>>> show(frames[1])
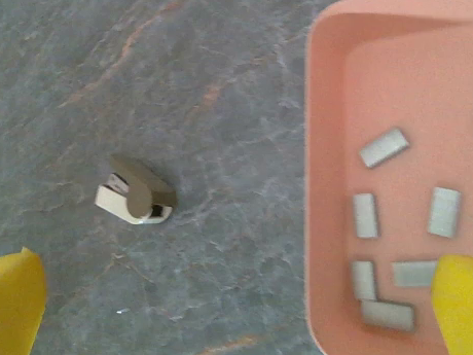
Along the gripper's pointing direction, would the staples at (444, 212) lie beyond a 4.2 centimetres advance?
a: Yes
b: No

a

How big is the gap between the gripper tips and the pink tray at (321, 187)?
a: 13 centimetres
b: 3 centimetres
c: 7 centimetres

a

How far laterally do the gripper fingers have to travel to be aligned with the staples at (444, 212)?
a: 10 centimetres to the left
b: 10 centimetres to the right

b

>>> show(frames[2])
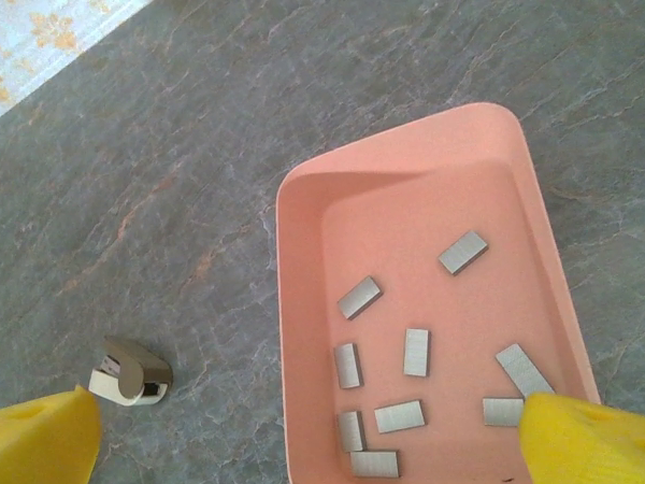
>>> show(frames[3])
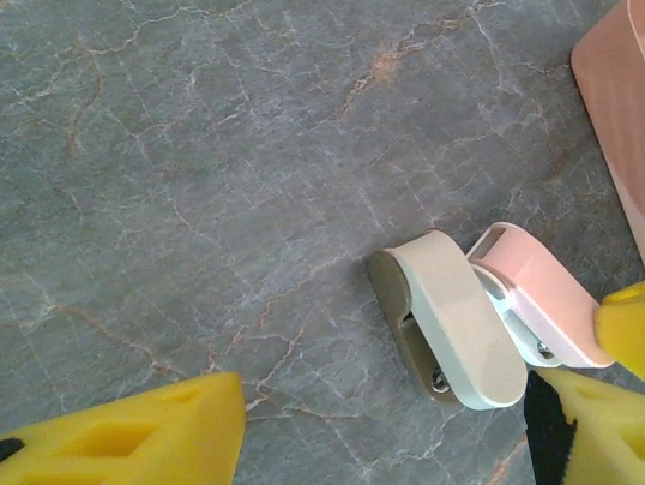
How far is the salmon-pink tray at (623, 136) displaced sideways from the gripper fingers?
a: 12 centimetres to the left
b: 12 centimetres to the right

b

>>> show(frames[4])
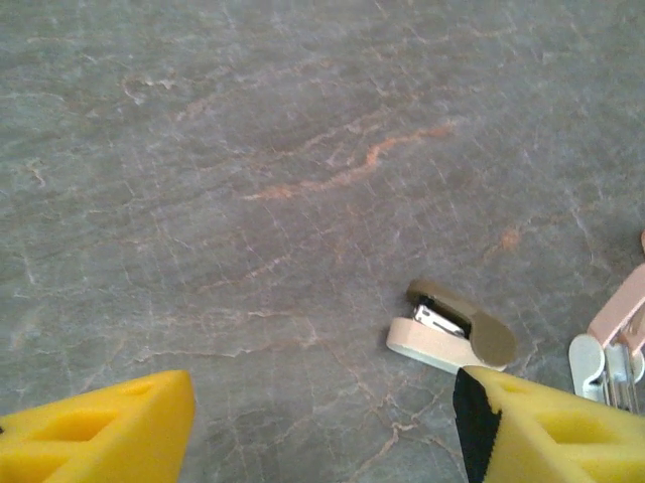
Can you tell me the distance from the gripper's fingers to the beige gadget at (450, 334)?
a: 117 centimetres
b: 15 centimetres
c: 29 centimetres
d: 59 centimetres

b

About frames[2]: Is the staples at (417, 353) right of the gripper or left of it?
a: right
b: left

a

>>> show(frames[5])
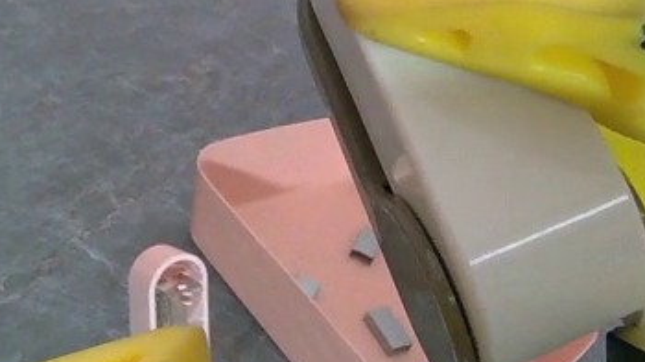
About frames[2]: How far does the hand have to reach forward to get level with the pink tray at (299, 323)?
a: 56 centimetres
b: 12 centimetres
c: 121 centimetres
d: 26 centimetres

b

